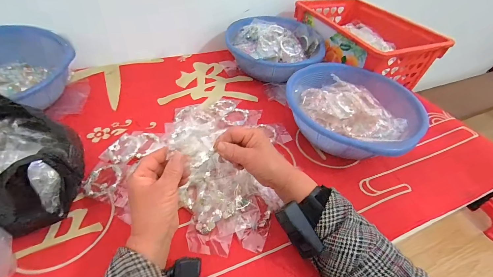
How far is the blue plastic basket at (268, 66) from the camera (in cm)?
66.7
